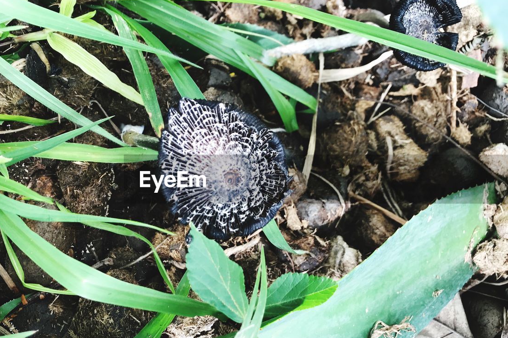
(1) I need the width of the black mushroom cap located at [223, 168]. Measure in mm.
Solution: 47 mm
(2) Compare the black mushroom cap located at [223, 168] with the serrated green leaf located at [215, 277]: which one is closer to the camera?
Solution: the serrated green leaf
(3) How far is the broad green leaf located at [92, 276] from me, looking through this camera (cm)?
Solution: 16.4 cm
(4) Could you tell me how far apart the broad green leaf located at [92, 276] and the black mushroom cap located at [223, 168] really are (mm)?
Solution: 65 mm
